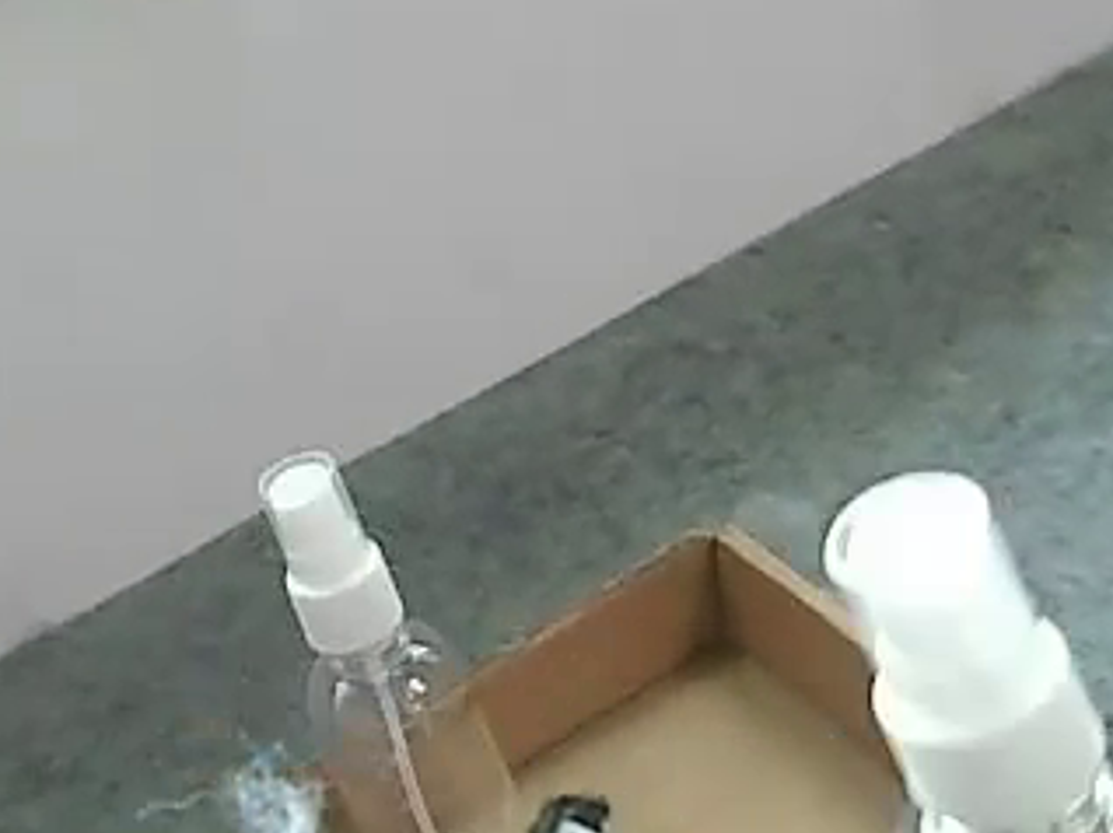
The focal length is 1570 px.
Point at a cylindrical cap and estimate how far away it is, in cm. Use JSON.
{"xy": [337, 572], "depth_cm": 33.8}
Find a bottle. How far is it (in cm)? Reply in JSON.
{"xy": [407, 750], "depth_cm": 37.4}
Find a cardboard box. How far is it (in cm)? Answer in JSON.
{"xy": [698, 698], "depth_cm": 45.0}
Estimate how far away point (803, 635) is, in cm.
41.9
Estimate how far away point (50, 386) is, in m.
0.511
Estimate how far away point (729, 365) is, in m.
0.550
